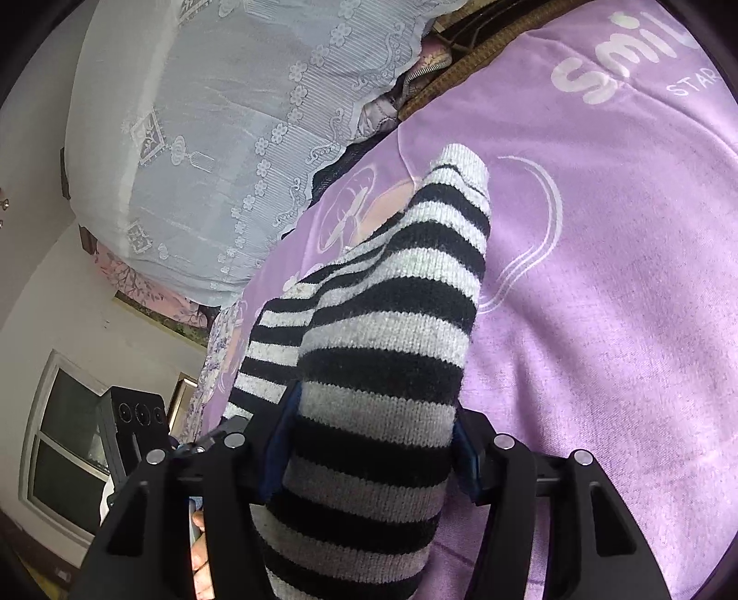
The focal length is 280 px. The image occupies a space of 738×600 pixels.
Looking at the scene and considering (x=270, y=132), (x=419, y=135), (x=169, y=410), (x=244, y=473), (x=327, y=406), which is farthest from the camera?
(x=169, y=410)

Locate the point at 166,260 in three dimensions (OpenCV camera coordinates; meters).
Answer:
(-0.784, -0.206, 0.870)

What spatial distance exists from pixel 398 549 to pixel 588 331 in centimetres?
10.5

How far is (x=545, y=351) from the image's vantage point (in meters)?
0.102

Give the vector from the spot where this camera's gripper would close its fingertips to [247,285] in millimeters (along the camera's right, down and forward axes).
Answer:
(-390, -125, 710)

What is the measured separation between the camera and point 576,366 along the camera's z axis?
8.5 centimetres

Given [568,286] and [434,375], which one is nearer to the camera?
[434,375]

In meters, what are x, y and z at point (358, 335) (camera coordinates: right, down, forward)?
(-0.004, 0.007, 0.092)

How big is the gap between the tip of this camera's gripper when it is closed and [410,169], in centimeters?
25.9

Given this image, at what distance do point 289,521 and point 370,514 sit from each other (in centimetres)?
3.3

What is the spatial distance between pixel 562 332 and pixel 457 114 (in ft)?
0.835

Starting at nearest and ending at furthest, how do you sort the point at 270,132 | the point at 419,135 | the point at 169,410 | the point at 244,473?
1. the point at 244,473
2. the point at 419,135
3. the point at 270,132
4. the point at 169,410

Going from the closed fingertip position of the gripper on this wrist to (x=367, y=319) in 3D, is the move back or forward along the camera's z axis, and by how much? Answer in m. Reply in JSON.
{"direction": "back", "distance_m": 0.036}

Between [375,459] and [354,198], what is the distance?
1.217 feet

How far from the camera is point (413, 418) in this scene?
7.9 cm

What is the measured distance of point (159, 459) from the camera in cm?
6.3

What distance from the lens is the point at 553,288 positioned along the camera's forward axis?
4.35 inches

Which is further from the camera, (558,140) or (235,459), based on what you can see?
(558,140)

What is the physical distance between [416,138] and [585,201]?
0.770ft

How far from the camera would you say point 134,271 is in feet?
3.987

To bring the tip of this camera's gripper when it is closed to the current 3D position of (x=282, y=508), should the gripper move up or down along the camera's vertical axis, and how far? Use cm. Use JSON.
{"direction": "down", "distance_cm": 3.6}

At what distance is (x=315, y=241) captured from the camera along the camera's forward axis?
1.519ft

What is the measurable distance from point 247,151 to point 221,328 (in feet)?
2.390

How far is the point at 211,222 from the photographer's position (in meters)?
0.742

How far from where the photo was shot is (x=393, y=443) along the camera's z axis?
3.07 inches

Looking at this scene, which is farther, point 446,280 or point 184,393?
point 184,393

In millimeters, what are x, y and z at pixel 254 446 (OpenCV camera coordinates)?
(-36, 41, 75)
